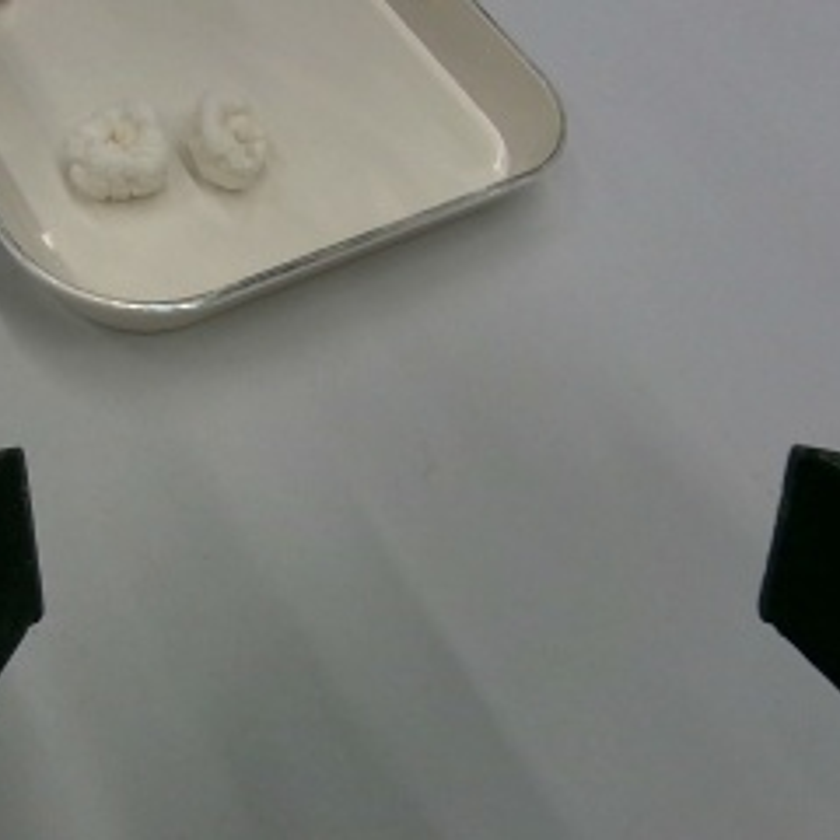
Express, in the camera's frame, the shift needed to bring the small white puffed ball at pixel (113, 145) to the location of the tray at pixel (407, 110): left/right, up/down, forward/back. Answer in m. Right 0.070 m / up 0.026 m / forward 0.046 m.
Is the small white puffed ball wider than 0.05 m across? (Y/N) N.
